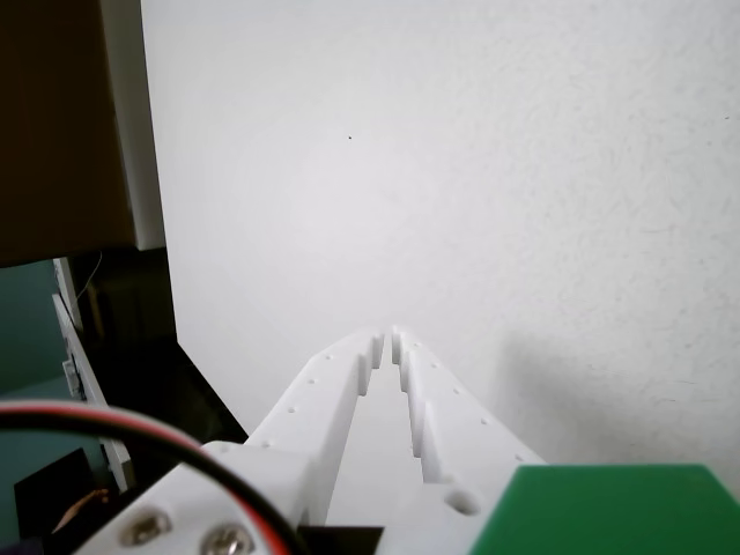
Operator: What's the distance from my viewpoint to pixel (727, 316)?
A: 0.045 m B: 0.096 m
Robot: B: 0.096 m
Operator: How far away from the viewer does pixel (620, 221) sit?
A: 0.153 m B: 0.216 m C: 0.108 m
Robot: C: 0.108 m
Operator: What's the distance between pixel (597, 211) and pixel (71, 249)?
A: 0.800 m B: 0.403 m C: 0.103 m D: 0.203 m
Robot: A: 0.800 m
